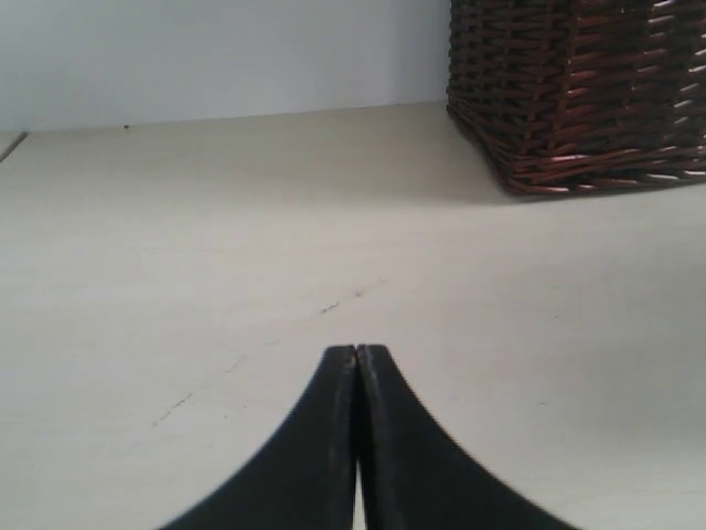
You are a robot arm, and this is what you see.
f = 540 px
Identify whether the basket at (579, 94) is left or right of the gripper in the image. Right
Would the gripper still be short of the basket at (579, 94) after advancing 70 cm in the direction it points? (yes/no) No
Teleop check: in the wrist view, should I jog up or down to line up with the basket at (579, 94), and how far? 3.0 cm up
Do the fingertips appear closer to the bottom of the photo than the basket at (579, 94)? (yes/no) Yes
